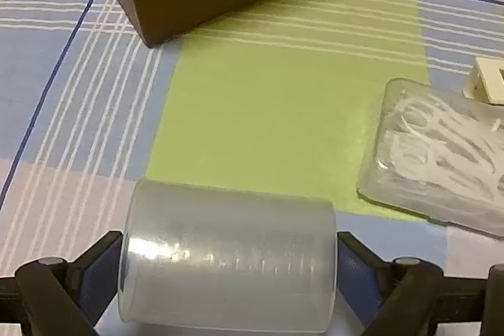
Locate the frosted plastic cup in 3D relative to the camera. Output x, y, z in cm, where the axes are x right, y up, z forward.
(-0.1, -4.2, 13.5)
